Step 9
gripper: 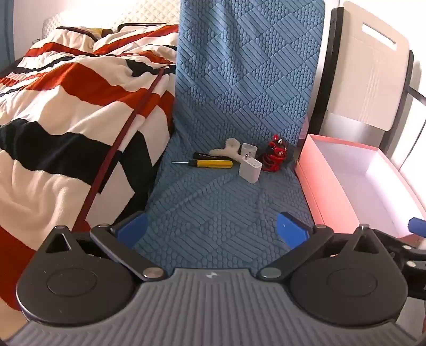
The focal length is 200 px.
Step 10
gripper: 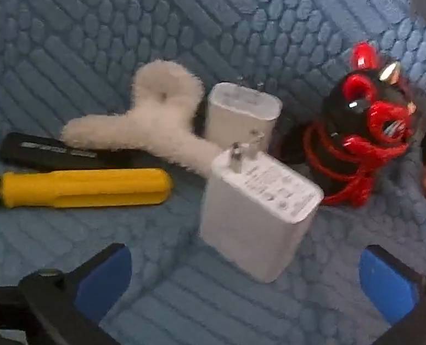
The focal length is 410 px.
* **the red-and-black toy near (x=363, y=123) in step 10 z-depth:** 9.0 inches
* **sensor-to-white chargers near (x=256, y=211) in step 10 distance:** 7.6 inches
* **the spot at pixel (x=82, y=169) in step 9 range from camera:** 9.7 inches
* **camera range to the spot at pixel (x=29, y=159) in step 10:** 9.4 inches
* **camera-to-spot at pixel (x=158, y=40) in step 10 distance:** 9.4 inches
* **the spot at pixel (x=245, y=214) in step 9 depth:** 16.9 inches
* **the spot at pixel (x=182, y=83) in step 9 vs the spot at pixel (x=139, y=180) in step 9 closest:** the spot at pixel (x=139, y=180) in step 9
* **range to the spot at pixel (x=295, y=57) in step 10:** 9.9 inches
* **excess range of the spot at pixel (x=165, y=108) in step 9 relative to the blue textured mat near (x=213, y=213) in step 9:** 3.1 inches
